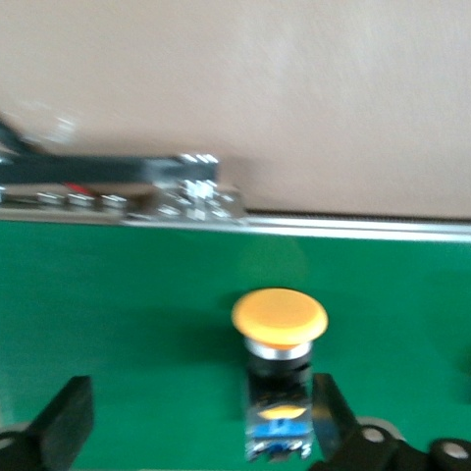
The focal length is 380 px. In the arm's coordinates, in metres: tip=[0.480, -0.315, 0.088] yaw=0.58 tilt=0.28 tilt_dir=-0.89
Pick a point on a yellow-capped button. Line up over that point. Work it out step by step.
Yellow-capped button: pixel (280, 377)
Spot straight below the gripper: (205, 340)
Gap right in the image ≈ 0.036 m
Gap up in the image ≈ -0.008 m
Image right, in the arm's axes = (cos(yaw), sin(yaw)) = (cos(0.58), sin(0.58)) = (0.836, 0.548)
Image up, in the arm's axes = (-sin(yaw), cos(yaw)) = (-0.548, 0.836)
Move = gap right · image right + gap up · image up = 0.036 · (0.836, 0.548) + (-0.008) · (-0.548, 0.836) = (0.034, 0.013) m
Goal = tip + move = (0.480, -0.315) + (0.034, 0.013) = (0.514, -0.302) m
Length of the move = √(0.034² + 0.013²) = 0.036 m
Lined up before the move (within 0.02 m)? 0.036 ≥ 0.02, so no
